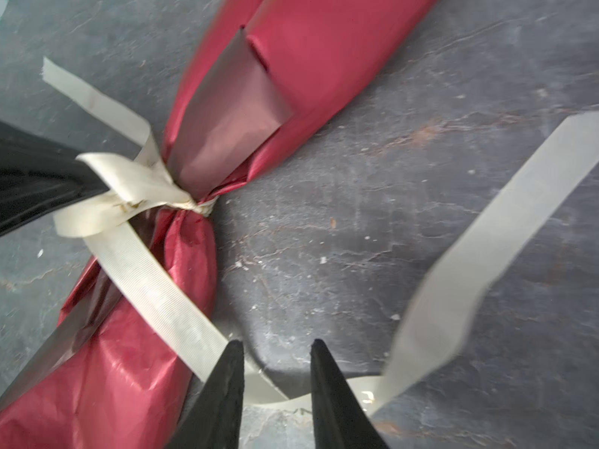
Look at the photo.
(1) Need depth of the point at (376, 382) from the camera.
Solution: 15.7 cm.
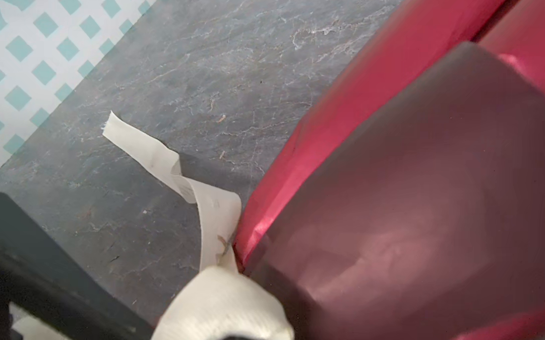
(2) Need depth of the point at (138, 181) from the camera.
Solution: 26.8 cm.
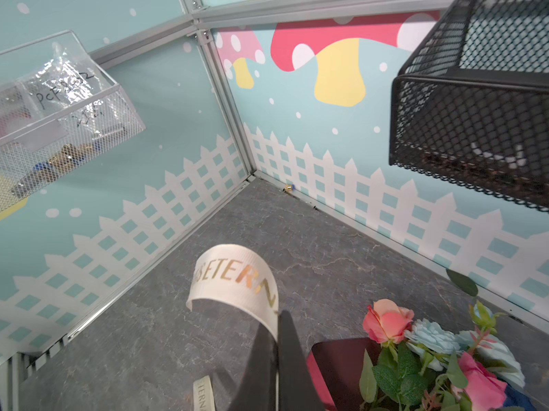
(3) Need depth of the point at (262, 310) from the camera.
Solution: 8.3 cm.
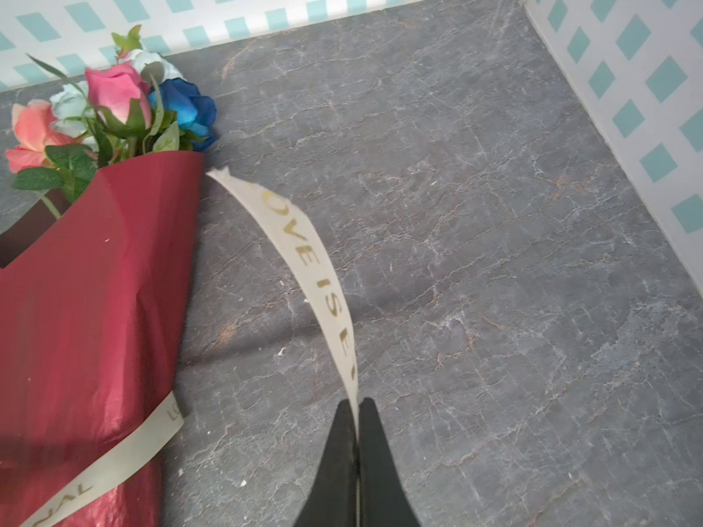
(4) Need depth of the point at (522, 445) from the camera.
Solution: 23.5 cm.
